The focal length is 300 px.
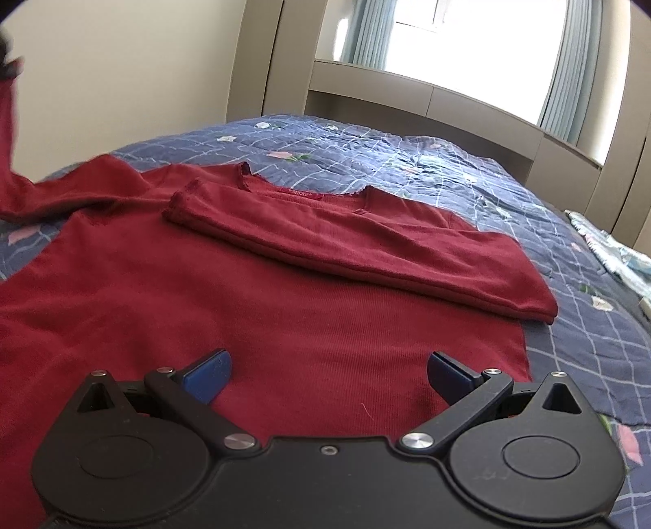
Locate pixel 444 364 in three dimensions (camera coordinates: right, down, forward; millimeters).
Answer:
(47, 35, 118)

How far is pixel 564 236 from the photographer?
1.559ft

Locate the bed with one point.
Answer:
(407, 162)

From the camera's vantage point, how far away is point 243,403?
12.0cm

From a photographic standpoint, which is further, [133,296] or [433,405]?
[133,296]

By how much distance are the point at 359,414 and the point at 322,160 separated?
1.622 ft

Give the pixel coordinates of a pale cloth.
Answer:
[610, 252]

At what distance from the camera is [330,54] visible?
1548 mm

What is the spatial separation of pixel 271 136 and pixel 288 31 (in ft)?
4.302

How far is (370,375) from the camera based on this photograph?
0.482 feet

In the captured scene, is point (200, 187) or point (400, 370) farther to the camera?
point (200, 187)

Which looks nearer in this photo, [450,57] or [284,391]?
[284,391]

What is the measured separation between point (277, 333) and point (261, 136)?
0.612m

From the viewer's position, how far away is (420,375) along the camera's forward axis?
152 mm

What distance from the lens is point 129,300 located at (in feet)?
0.528

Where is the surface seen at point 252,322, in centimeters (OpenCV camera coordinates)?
(-4.5, 2.4, 16.9)

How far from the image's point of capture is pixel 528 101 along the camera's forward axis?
59.21 inches

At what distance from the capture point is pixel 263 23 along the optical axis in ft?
4.308

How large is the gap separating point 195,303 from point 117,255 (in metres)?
0.089
